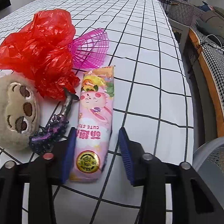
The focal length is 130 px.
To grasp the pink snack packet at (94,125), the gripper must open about 3 centimetres.
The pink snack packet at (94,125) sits 11 centimetres from the camera.
